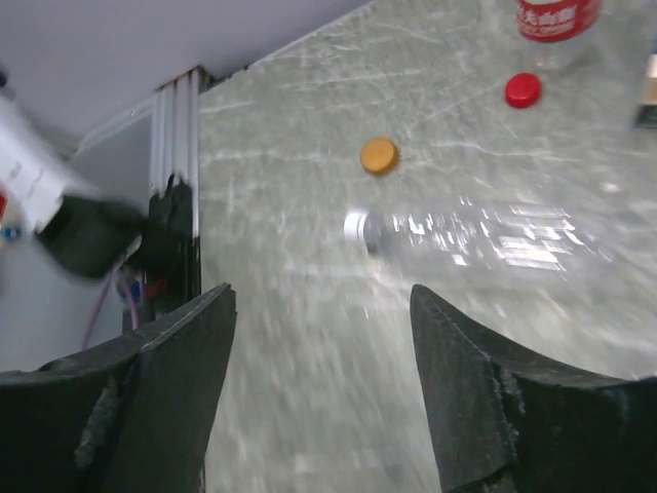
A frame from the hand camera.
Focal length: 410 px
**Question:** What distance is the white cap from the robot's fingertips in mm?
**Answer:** About 226 millimetres from the white cap.

